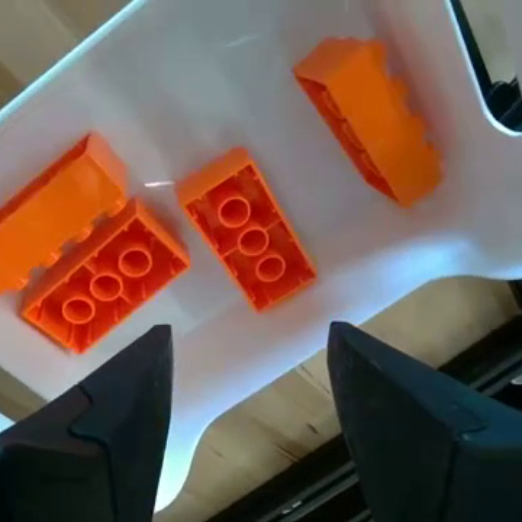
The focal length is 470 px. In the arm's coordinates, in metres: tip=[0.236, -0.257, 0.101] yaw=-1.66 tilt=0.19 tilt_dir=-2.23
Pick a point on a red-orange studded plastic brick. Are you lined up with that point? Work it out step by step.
Red-orange studded plastic brick: at (225, 196)
Where the gripper would land: (203, 212)
Gap right in the picture ≈ 0.008 m
Gap up in the picture ≈ 0.007 m
Picture right, in the arm's axes = (cos(yaw), sin(yaw)) = (cos(-1.66), sin(-1.66)) = (-0.089, -0.996)
Picture up, in the arm's axes = (-sin(yaw), cos(yaw)) = (0.996, -0.089)
Move = gap right × picture right + gap up × picture up = 0.008 × (-0.089, -0.996) + 0.007 × (0.996, -0.089) = (0.006, -0.009) m
Goal = tip + move = (0.236, -0.257) + (0.006, -0.009) = (0.242, -0.266) m
Length of the move = √(0.006² + (-0.009)²) = 0.011 m
Lined up (within 0.02 m)? 0.011 < 0.02, so yes
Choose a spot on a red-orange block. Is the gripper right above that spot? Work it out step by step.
Red-orange block: at (351, 89)
Where the gripper would land: (203, 212)
Gap right in the picture ≈ 0.050 m
Gap up in the picture ≈ 0.047 m
Picture right, in the arm's axes = (cos(yaw), sin(yaw)) = (cos(-1.66), sin(-1.66)) = (-0.089, -0.996)
Picture up, in the arm's axes = (-sin(yaw), cos(yaw)) = (0.996, -0.089)
Move = gap right × picture right + gap up × picture up = 0.050 × (-0.089, -0.996) + 0.047 × (0.996, -0.089) = (0.042, -0.054) m
Goal = tip + move = (0.236, -0.257) + (0.042, -0.054) = (0.278, -0.311) m
Length of the move = √(0.042² + (-0.054)²) = 0.068 m
Lined up (within 0.02 m)? 0.068 ≥ 0.02, so no
